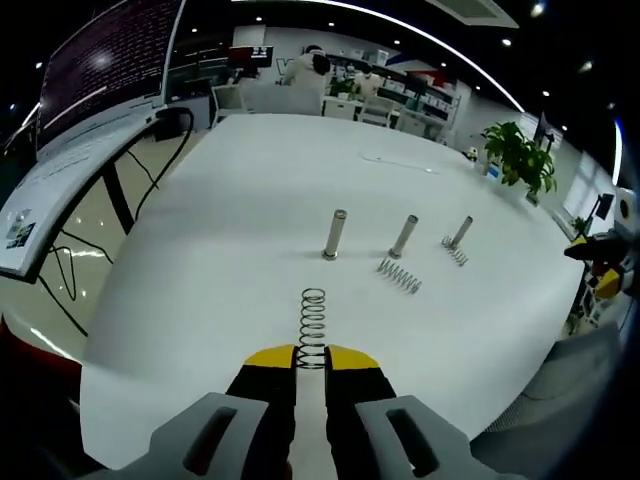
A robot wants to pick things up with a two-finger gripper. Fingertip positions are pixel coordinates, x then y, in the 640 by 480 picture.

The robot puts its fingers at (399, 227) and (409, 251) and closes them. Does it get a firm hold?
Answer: Yes

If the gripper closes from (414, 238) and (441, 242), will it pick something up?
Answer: No

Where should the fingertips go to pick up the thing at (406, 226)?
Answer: [[387, 236], [419, 241]]

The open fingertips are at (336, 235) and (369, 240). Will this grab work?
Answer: No

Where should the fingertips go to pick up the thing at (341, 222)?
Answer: [[307, 238], [359, 235]]

